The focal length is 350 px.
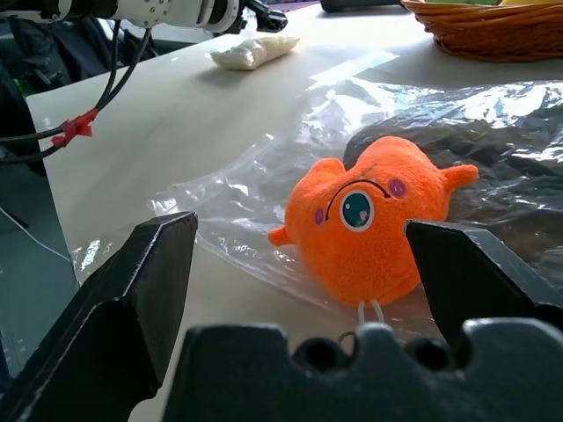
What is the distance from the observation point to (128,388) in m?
0.063

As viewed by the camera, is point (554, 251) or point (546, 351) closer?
point (546, 351)

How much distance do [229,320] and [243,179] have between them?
11.2 centimetres

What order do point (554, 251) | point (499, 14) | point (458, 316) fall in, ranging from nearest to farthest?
1. point (458, 316)
2. point (554, 251)
3. point (499, 14)

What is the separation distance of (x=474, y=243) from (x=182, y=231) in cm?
6.7

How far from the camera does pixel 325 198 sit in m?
0.160

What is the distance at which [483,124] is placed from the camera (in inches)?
7.64

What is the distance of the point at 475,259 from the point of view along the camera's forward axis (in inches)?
2.71

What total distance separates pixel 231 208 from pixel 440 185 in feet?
0.427

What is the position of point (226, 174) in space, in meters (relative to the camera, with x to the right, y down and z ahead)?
(-0.038, -0.028, 0.264)

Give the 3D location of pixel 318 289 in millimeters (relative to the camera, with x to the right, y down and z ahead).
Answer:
(21, 39, 173)

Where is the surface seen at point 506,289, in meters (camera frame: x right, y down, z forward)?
(0.041, 0.014, 0.062)

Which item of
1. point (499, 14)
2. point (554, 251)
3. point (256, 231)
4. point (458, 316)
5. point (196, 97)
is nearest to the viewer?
point (458, 316)

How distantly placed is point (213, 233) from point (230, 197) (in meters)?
0.034

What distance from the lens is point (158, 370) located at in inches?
2.62

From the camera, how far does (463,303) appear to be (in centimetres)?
7.4

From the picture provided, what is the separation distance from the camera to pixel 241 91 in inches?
16.18

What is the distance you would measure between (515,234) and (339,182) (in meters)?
0.078

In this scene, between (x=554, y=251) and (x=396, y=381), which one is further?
(x=554, y=251)

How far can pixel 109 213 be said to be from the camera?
0.908 ft

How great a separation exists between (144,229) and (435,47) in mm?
442

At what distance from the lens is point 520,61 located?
0.328m

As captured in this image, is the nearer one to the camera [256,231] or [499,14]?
[256,231]
